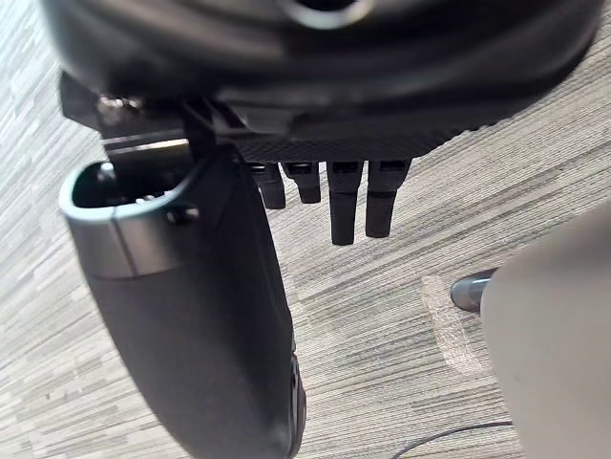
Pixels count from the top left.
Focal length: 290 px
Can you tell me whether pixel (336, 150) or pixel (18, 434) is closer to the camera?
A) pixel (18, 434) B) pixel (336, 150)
B) pixel (336, 150)
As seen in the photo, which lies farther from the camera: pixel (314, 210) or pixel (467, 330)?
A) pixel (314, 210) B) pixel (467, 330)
A) pixel (314, 210)
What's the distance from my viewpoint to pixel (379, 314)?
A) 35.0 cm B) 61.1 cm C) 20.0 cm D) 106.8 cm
B) 61.1 cm
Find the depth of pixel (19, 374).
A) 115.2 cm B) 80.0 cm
A) 115.2 cm
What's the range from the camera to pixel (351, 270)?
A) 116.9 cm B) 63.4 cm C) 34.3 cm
B) 63.4 cm
